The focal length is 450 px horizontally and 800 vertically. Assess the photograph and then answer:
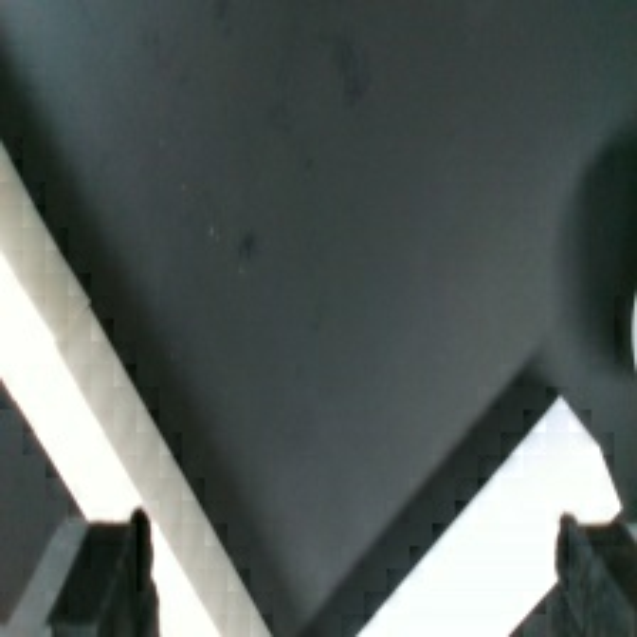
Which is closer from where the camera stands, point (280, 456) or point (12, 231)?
point (12, 231)

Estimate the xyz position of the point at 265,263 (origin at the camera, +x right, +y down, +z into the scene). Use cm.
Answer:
(-2.5, -1.2, 19.6)

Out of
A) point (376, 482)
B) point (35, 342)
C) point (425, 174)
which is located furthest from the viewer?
point (376, 482)

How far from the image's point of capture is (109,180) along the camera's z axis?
0.615 ft

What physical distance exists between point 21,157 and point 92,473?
0.079 m

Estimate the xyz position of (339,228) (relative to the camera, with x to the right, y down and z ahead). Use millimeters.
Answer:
(7, -21, 195)

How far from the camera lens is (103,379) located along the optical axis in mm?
184

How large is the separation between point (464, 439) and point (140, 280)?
0.153 meters

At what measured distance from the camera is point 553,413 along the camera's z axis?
0.208 meters

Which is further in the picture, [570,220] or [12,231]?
[570,220]

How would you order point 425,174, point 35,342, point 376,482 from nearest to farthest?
point 35,342 < point 425,174 < point 376,482

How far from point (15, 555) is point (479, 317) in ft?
0.738

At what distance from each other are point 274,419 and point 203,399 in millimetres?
33

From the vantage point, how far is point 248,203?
191 mm

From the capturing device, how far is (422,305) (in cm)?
20.2

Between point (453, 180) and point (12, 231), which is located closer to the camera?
point (12, 231)

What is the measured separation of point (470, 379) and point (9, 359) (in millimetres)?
189

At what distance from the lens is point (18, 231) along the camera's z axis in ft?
0.553

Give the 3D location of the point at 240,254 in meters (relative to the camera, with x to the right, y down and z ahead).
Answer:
(-0.036, -0.014, 0.195)

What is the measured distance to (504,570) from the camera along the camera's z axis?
18.8cm

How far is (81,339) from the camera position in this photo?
7.11 inches

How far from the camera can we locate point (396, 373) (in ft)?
0.678

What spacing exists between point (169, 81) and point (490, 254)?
0.143m
